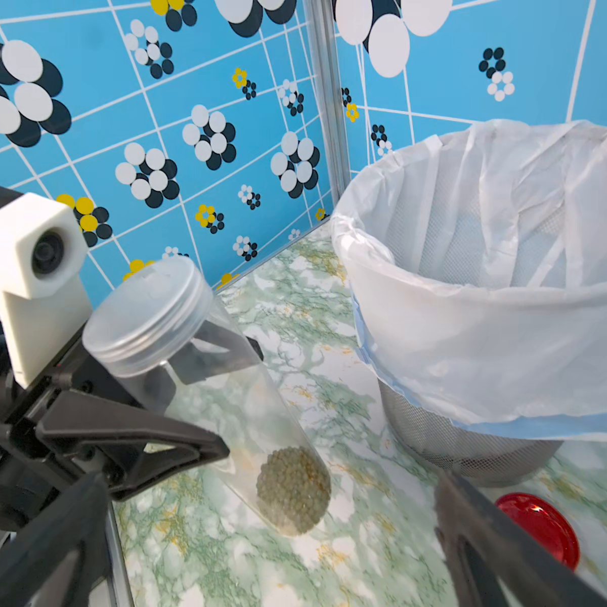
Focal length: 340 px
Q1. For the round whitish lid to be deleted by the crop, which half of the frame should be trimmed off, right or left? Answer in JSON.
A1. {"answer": "left"}

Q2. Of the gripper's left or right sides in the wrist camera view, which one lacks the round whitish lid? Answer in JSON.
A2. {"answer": "right"}

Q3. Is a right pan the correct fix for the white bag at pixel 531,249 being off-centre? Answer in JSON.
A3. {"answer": "yes"}

